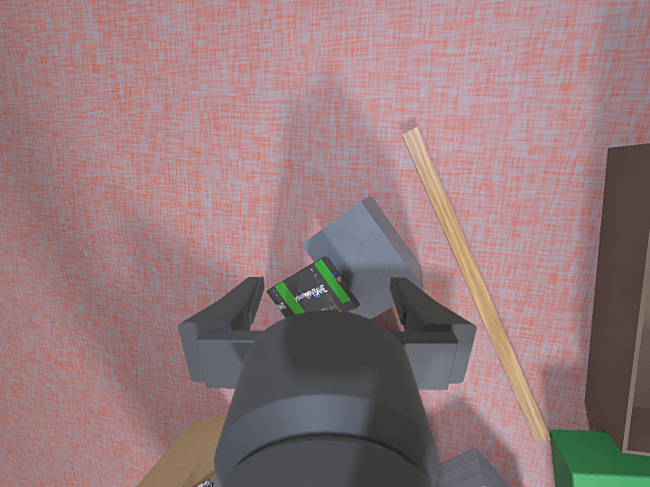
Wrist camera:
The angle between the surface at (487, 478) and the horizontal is 90 degrees.
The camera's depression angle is 70 degrees.
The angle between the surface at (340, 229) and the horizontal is 0 degrees.
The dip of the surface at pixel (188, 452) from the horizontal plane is 90 degrees.
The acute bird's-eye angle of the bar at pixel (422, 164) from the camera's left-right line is 64 degrees.
